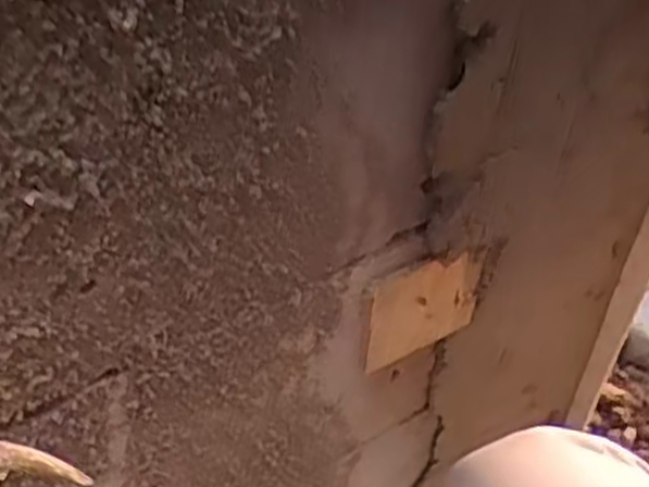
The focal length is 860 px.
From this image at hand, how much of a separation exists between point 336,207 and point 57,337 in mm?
151

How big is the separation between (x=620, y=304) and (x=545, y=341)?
0.070 metres

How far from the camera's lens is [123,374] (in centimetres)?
42.3

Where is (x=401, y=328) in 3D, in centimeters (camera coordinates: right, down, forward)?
(4.9, 5.4, 54.9)

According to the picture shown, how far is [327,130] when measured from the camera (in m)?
0.395

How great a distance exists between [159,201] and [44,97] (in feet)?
0.247

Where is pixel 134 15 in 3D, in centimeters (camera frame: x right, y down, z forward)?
(-6.5, -7.8, 29.8)

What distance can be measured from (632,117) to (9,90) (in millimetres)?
323

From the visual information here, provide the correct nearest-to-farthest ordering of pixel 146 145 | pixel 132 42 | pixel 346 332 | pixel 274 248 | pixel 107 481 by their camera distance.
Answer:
pixel 132 42 < pixel 146 145 < pixel 274 248 < pixel 107 481 < pixel 346 332

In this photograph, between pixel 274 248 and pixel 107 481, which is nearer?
pixel 274 248

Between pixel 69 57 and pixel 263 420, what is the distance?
286 mm

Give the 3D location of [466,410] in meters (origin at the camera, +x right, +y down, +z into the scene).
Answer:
(0.113, 0.132, 0.685)

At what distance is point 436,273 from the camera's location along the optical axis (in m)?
0.524

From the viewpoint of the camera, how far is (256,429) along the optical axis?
52.4 cm

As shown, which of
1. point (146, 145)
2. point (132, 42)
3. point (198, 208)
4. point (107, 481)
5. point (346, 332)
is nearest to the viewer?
point (132, 42)

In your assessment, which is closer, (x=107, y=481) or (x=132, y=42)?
(x=132, y=42)

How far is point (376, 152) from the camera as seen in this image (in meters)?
0.431

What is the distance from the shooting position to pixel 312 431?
566 mm

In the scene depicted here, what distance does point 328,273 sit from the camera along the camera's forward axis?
475 mm

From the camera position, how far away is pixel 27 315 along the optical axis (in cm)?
36.5

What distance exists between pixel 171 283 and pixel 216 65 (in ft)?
0.368

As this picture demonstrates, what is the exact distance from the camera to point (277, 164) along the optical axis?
0.391 meters

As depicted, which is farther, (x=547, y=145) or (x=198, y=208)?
(x=547, y=145)
